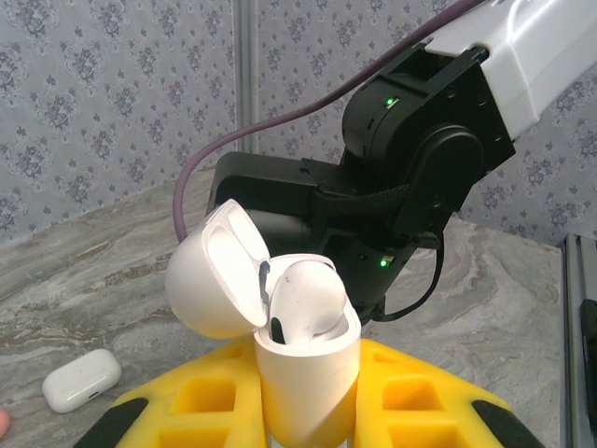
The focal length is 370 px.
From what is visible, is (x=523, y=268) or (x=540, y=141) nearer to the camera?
(x=523, y=268)

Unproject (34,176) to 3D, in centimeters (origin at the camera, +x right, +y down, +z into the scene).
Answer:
(-41.6, -7.4, 56.0)

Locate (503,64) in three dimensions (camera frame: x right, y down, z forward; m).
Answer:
(0.092, -0.073, 0.166)

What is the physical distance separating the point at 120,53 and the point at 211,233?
69.3 cm

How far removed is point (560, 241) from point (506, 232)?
0.118 meters

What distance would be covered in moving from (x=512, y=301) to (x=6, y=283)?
0.652 meters

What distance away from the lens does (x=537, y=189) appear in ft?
2.146

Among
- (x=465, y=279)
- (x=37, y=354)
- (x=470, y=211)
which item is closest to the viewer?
(x=37, y=354)

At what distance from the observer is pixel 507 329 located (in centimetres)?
43.4

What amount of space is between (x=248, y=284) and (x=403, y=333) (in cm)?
38.8

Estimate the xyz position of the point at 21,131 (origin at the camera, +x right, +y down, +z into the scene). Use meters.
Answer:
(-0.411, -0.137, 0.529)

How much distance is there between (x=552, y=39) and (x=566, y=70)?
19 millimetres

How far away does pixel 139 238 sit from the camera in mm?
564

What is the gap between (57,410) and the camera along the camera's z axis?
1.006 ft

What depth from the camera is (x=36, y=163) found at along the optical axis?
558mm

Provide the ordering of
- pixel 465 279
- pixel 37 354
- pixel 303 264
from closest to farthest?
pixel 303 264
pixel 37 354
pixel 465 279

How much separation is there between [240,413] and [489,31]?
188mm

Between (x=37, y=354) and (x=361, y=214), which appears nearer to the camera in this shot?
(x=361, y=214)

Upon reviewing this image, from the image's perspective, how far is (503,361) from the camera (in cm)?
39.1

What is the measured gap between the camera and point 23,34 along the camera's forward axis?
19.73 inches

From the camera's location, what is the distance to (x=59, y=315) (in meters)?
0.414

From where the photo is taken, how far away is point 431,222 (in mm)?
187

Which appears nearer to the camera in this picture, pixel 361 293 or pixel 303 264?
pixel 303 264
